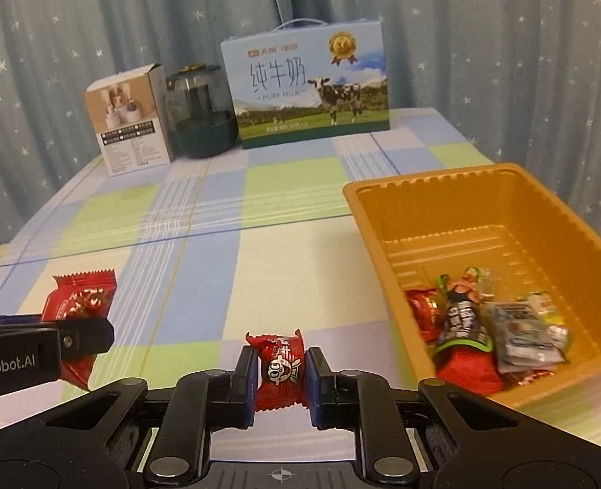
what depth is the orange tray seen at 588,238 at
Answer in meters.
0.271 meters
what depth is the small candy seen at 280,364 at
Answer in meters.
0.133 meters
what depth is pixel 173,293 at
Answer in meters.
0.385 meters
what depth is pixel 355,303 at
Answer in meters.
0.343 meters
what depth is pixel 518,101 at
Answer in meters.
0.856 meters
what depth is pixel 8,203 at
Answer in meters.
0.975 meters
